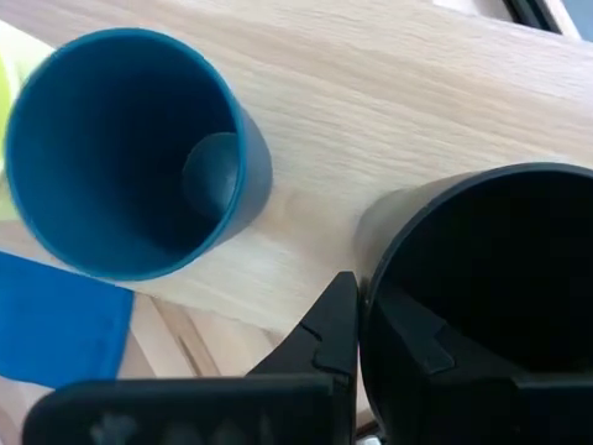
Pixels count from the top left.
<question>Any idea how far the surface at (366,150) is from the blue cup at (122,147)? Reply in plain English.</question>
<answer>Estimated: 122 millimeters.</answer>
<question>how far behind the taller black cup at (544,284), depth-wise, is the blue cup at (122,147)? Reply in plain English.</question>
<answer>Approximately 58 millimeters.</answer>
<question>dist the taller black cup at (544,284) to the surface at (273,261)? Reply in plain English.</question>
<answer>Approximately 143 millimeters.</answer>
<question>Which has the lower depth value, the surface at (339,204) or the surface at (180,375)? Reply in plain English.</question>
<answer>Looks like the surface at (339,204).</answer>
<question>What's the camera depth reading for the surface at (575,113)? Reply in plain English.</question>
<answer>Close to 205 millimeters.</answer>
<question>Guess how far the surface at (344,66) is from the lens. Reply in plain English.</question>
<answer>224 millimeters or so.</answer>
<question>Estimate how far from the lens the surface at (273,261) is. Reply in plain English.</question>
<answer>I'd say 232 millimeters.</answer>
